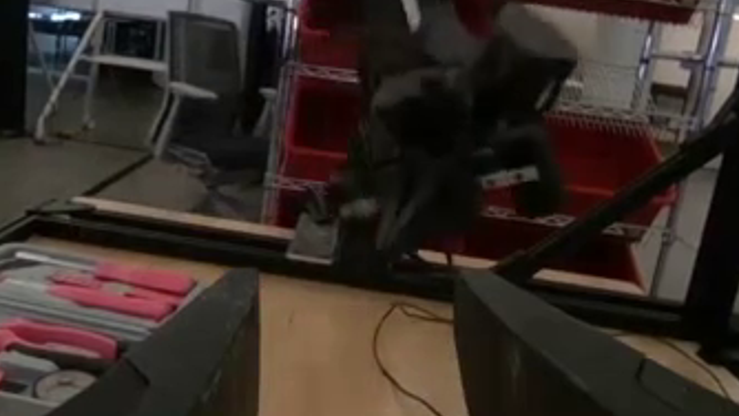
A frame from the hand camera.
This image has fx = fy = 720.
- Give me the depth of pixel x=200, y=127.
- approximately 3193 mm
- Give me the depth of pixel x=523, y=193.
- approximately 510 mm
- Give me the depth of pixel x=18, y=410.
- approximately 421 mm
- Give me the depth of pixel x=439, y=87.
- approximately 514 mm
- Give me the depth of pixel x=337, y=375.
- approximately 579 mm
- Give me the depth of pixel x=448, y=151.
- approximately 531 mm
